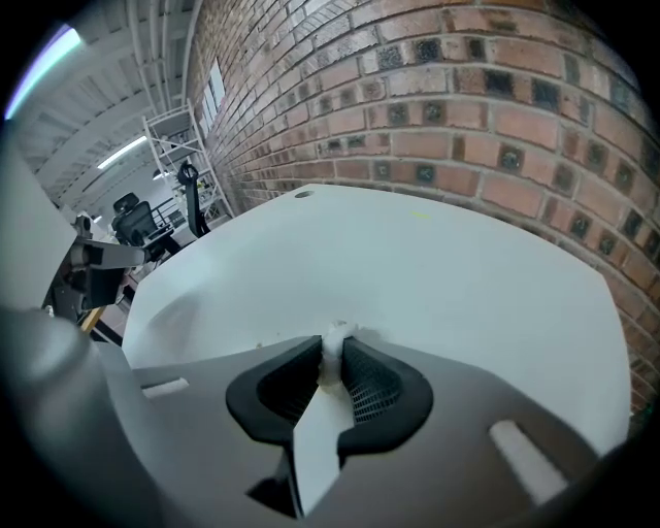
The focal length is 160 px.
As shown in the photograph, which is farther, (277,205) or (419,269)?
(277,205)

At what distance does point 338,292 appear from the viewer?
0.147m

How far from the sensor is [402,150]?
0.866 ft

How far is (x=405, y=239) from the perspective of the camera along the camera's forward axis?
191 millimetres

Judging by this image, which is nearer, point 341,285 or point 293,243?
point 341,285

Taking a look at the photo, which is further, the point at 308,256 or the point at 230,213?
the point at 230,213

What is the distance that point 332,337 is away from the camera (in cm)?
10.3

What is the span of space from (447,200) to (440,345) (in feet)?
0.961

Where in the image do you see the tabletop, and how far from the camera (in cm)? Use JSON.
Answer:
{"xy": [432, 278], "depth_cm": 13.8}

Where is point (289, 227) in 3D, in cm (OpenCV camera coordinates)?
(-7.6, -5.8, 27.1)

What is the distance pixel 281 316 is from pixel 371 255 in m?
0.119

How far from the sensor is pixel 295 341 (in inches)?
3.71

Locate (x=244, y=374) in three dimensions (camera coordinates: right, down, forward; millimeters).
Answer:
(-36, 49, 51)

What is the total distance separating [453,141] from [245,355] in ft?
1.260

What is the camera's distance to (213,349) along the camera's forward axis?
0.375ft

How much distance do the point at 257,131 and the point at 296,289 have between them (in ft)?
2.634

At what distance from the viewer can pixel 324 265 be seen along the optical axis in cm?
17.8

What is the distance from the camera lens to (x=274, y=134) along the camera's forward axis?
0.495m
